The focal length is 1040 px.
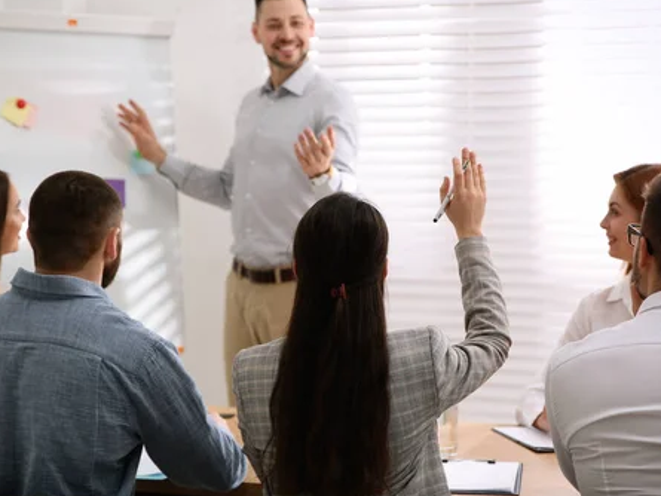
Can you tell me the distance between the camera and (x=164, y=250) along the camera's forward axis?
404 cm

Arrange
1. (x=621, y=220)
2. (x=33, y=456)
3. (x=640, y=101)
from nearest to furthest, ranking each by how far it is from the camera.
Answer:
(x=33, y=456)
(x=621, y=220)
(x=640, y=101)

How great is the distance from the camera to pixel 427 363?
6.02 ft

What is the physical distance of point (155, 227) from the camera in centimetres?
402

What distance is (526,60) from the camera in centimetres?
400

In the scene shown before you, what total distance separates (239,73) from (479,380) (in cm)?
267

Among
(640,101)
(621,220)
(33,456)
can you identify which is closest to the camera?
(33,456)

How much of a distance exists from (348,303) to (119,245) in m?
0.57

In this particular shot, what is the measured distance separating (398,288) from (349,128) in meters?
0.74

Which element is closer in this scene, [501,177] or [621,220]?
[621,220]

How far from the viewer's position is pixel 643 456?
164 centimetres

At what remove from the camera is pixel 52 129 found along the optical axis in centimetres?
387

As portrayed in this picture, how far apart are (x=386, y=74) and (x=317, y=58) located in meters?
0.30

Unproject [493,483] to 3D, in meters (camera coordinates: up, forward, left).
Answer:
(-0.48, 2.12, -0.33)

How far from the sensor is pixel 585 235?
4.03 meters

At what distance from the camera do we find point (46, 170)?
385 cm

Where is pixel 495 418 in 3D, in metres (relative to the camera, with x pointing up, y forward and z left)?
(-0.68, 4.16, -0.66)

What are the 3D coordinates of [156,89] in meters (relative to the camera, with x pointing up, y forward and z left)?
(0.61, 4.05, 0.67)

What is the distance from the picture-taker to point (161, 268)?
159 inches

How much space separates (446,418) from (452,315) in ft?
5.78

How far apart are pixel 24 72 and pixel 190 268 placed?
108cm

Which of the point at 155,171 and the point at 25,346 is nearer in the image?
the point at 25,346

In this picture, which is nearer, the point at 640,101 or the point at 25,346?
the point at 25,346
